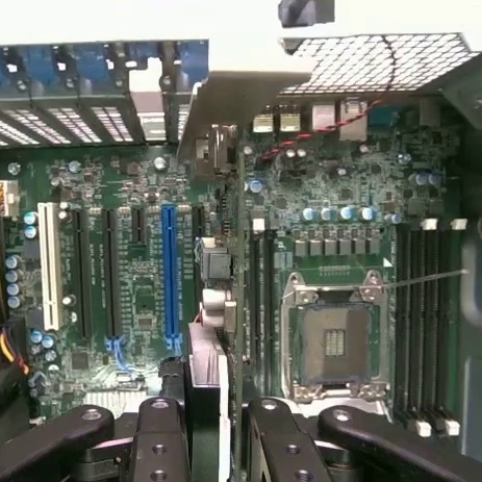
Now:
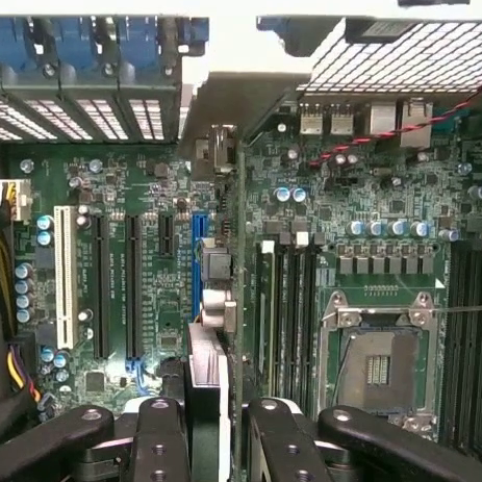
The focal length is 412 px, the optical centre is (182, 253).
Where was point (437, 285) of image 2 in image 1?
[385, 264]
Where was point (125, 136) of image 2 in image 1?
[98, 139]
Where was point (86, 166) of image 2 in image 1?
[66, 167]
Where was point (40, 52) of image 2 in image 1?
[13, 71]
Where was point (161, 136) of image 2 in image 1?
[130, 138]
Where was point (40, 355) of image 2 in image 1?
[29, 337]
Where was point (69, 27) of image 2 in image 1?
[34, 51]
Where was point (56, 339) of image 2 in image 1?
[43, 322]
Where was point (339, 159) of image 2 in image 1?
[290, 153]
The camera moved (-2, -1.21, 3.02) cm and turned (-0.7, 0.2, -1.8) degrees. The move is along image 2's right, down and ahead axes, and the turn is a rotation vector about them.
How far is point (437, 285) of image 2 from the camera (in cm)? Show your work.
In image 1: (385, 264)
Lens distortion: small
With the camera's turn undone = (385, 264) rotated by (0.7, -0.2, 1.8) degrees = (383, 265)
Shift in x = 383 − 437 = -54 px
Pixels from centre = 383 − 182 = 201 px
Depth = (focal length × move right − pixels from centre × move ahead) / shift = (412 × (-2) − 201 × 3.02) / (-54) = (-824 − 607.02) / (-54) = -1431.02 / (-54) = 26.5 cm
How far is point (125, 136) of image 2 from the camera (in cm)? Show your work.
In image 1: (98, 139)
Lens distortion: small
With the camera's turn undone = (98, 139) rotated by (0.7, -0.2, 1.8) degrees = (100, 131)
Shift in x = 100 − 125 = -25 px
Pixels from centre = 100 − 182 = -82 px
Depth = (focal length × move right − pixels from centre × move ahead) / shift = (412 × (-2) − (-82) × 3.02) / (-25) = (-824 − (-247.64)) / (-25) = -576.36 / (-25) = 23.1 cm
